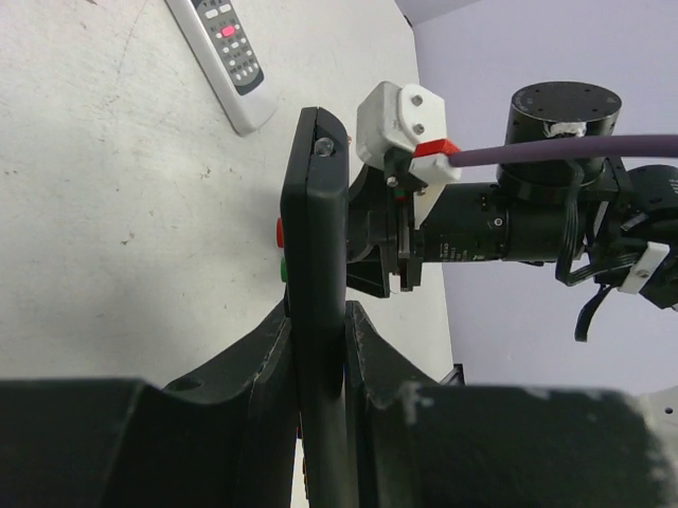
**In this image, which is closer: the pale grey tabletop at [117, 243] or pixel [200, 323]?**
Of the pale grey tabletop at [117, 243] and pixel [200, 323], the camera is closer to the pale grey tabletop at [117, 243].

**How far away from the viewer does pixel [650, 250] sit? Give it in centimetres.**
Pixel [650, 250] is at a depth of 23.5 cm.

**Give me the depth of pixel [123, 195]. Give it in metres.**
Pixel [123, 195] appears at a camera distance of 0.224 m.

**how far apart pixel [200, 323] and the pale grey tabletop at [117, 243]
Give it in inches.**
Going straight from pixel [200, 323] to the pale grey tabletop at [117, 243] covers 2.9 in.

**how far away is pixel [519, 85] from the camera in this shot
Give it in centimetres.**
Pixel [519, 85] is at a depth of 79.8 cm.

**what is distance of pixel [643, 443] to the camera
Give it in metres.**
In this image, the depth of pixel [643, 443] is roughly 0.031 m.

